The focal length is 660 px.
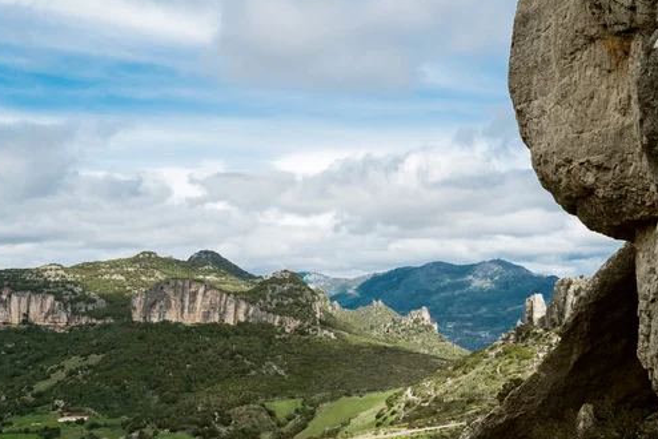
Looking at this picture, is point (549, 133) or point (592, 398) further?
point (592, 398)

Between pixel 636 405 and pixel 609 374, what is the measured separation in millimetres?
1525

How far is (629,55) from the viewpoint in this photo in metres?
19.0

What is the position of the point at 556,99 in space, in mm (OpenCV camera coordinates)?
(7675, -4067, 22134)

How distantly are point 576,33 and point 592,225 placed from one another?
6310 millimetres

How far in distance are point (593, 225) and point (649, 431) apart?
6728 mm

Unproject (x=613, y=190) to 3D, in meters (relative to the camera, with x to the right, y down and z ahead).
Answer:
(8.73, -0.88, 20.00)

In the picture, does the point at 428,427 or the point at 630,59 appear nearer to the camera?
the point at 630,59

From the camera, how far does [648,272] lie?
18.7 meters

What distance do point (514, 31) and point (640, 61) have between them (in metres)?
8.55

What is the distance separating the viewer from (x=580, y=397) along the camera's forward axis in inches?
1067

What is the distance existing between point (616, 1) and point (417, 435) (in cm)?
5597

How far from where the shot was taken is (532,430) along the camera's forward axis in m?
28.0

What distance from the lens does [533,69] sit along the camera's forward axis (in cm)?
2371

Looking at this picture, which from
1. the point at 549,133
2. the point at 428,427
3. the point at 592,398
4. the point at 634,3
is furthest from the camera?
the point at 428,427

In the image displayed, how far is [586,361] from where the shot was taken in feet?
87.1

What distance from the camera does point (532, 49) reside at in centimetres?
2373

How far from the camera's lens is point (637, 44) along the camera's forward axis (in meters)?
18.2

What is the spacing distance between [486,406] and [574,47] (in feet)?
199

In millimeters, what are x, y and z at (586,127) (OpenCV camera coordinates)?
(8113, -2909, 20580)

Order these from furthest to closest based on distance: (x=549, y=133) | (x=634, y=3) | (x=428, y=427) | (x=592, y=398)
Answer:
(x=428, y=427) > (x=592, y=398) > (x=549, y=133) > (x=634, y=3)

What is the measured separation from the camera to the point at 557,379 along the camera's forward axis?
27.1 metres
